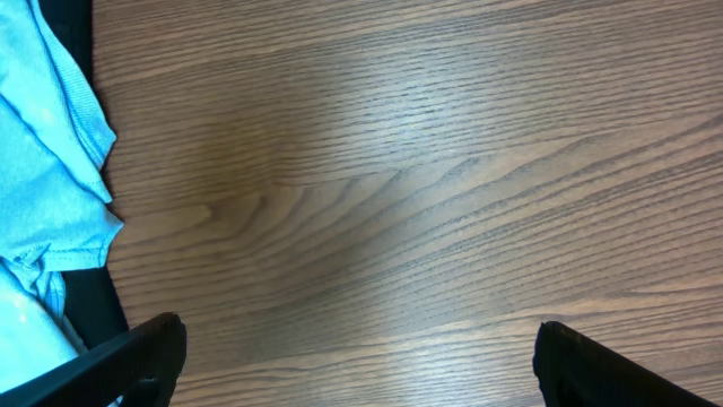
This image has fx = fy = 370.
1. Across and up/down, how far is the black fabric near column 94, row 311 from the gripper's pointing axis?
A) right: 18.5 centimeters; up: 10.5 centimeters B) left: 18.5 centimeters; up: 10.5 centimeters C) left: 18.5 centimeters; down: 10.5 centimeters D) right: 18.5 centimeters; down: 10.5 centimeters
C) left: 18.5 centimeters; down: 10.5 centimeters
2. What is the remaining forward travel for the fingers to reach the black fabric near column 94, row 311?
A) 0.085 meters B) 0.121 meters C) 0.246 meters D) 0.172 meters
B) 0.121 meters
